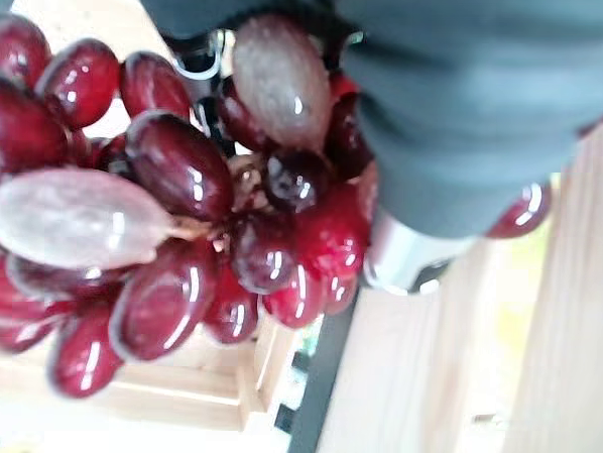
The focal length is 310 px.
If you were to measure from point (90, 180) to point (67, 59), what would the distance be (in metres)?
0.04

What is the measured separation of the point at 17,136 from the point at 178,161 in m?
0.04

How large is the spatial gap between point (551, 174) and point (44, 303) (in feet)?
0.37

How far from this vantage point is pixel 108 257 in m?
0.07

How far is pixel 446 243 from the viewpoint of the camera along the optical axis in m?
0.06

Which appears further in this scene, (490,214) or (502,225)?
(502,225)

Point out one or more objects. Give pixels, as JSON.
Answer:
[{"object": "red grapes", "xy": [170, 231]}]

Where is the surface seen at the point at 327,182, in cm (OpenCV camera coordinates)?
(0.6, -1.1, 7.9)

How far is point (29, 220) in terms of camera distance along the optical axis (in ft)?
0.19

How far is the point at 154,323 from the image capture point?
7.2 cm

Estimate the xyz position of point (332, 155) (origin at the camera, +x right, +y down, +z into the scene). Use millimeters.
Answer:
(9, -20, 88)

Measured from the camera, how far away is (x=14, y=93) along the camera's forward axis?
7.1cm

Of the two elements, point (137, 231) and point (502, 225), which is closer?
point (137, 231)

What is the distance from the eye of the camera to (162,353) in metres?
0.07

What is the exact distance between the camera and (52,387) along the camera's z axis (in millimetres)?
81

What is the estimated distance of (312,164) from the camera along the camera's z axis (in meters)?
0.08
